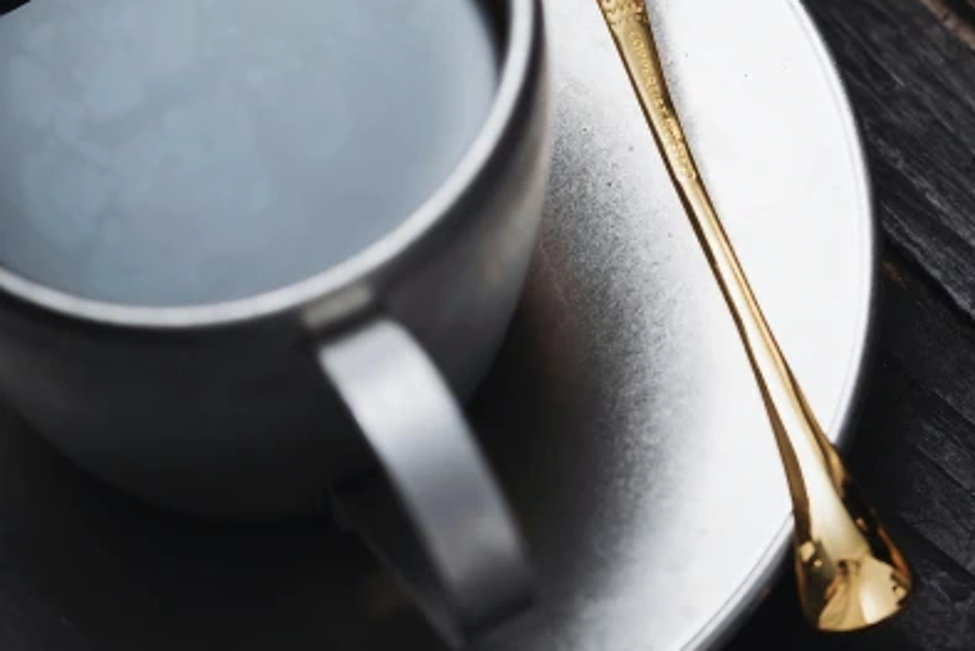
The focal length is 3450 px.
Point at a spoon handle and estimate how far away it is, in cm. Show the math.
Position in the image: (810, 459)
Edge pixels: (622, 13), (874, 622)
Size in pixels = √((874 - 622)² + (622 - 13)²) = 659 px
True size ≈ 7.6 cm
Depth = focal length × true size / size in pixels = 3450 × 7.6 / 659 = 39.8 cm
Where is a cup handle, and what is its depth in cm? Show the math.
Position in the image: (426, 486)
Edge pixels: (360, 330), (486, 629)
Size in pixels = √((486 - 360)² + (629 - 330)²) = 324 px
True size ≈ 3.3 cm
Depth = focal length × true size / size in pixels = 3450 × 3.3 / 324 = 35.1 cm
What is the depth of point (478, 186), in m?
0.370
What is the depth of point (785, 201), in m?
0.426
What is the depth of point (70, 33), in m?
0.409
